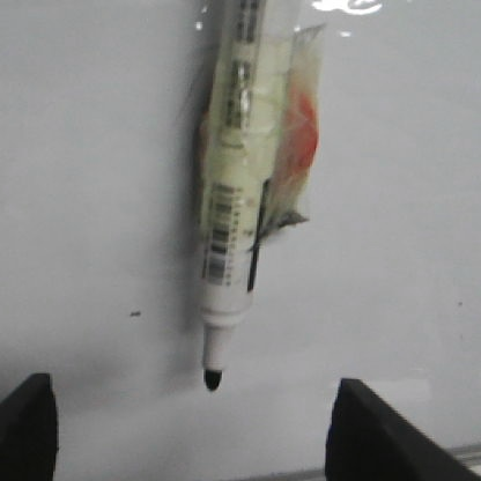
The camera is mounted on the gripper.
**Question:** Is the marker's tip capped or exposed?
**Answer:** Exposed

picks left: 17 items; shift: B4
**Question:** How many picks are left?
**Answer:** 17 items

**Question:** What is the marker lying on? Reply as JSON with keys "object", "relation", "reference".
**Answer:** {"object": "marker", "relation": "on", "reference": "pale grey surface"}

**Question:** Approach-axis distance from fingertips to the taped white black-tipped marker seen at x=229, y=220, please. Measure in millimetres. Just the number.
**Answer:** 26

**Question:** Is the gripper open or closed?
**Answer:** Open, fingers apart

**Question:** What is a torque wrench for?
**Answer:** It tightens bolts or nuts to a set torque.

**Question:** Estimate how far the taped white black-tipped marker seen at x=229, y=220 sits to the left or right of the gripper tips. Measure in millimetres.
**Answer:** right 9

